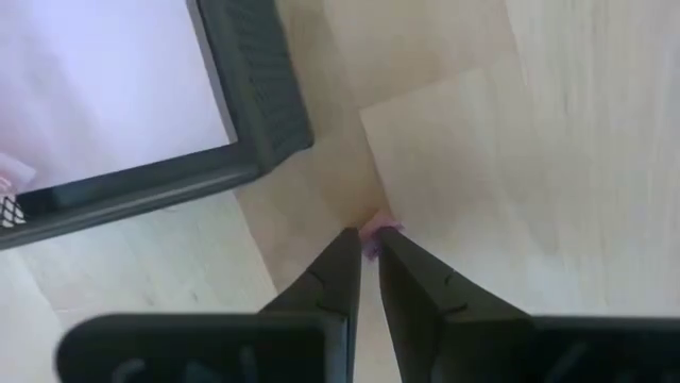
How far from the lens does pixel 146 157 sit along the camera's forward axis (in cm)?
10.2

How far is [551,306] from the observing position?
0.343 ft

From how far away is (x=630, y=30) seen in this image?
3.22 inches

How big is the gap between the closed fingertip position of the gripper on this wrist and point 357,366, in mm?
44

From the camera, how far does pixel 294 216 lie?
106 millimetres

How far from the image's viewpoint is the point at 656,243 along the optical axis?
3.75 inches

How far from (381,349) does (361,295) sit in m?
0.022

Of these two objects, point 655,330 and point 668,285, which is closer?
point 655,330

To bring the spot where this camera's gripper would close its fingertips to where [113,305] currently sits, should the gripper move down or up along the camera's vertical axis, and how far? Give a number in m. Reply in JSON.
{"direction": "down", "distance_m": 0.024}

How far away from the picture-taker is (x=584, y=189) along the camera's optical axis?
94mm

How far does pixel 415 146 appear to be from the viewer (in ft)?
0.315

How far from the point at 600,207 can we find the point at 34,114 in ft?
0.545

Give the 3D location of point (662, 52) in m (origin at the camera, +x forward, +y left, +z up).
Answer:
(0.082, -0.078, 0.033)

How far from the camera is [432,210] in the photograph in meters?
0.100

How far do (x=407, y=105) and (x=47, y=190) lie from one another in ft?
0.381

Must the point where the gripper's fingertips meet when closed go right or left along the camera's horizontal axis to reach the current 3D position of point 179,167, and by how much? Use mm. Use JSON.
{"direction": "left", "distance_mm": 59}

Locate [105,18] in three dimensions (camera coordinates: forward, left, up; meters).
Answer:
(0.095, 0.065, 0.047)

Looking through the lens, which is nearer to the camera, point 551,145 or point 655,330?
point 655,330

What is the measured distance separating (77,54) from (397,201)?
0.331 ft

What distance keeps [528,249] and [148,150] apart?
4.56 inches

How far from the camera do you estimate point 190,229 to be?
11.2 cm

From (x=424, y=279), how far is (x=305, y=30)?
0.226 feet

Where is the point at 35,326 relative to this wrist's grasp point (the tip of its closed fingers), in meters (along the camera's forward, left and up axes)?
(0.024, 0.128, -0.035)

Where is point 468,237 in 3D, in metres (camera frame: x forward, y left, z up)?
(0.102, -0.038, -0.014)
